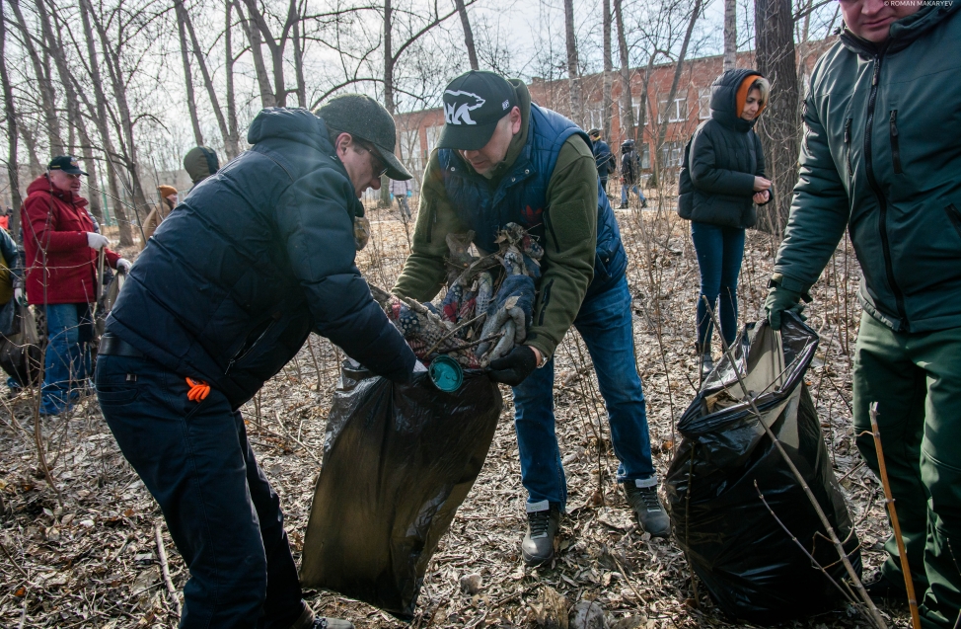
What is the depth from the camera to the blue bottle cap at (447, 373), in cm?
165.4
